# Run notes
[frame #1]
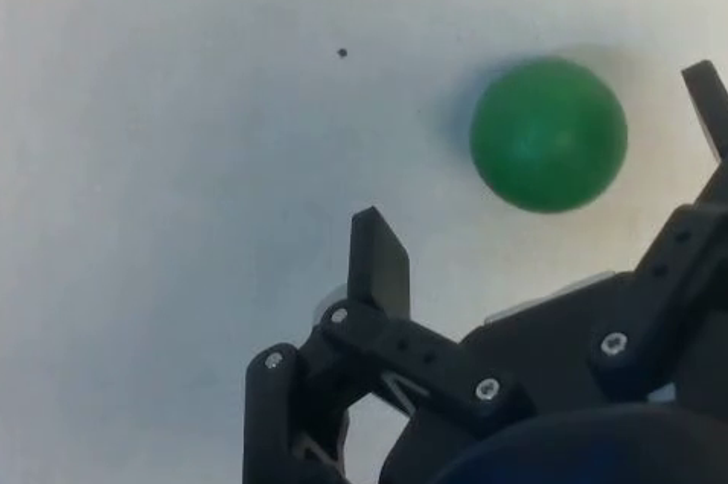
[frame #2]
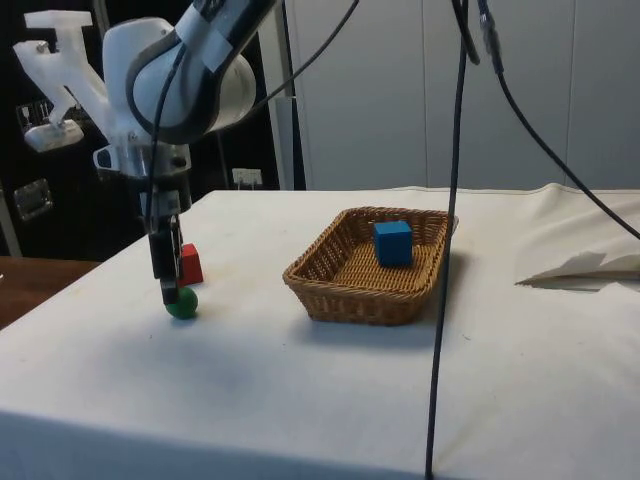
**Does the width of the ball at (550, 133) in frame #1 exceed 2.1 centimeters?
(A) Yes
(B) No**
A

